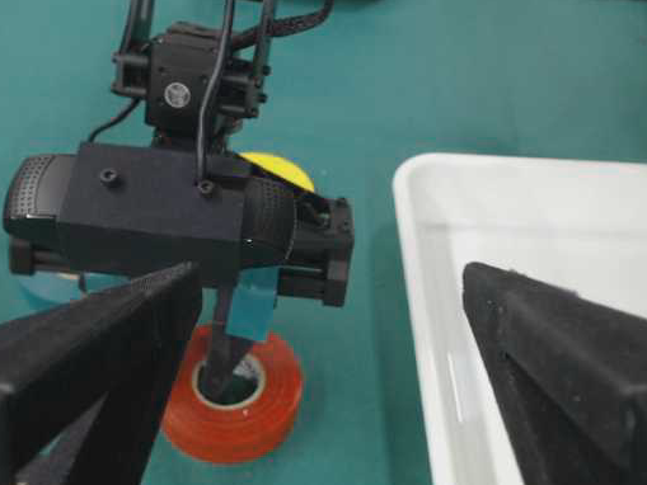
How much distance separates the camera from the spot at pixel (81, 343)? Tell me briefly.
4.1 inches, roughly.
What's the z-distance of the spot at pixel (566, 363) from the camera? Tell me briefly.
Estimated at 4.0 inches.
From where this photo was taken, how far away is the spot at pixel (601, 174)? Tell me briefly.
It's 20.3 inches away.
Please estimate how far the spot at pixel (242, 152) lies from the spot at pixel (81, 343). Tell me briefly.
They're about 17.8 inches apart.
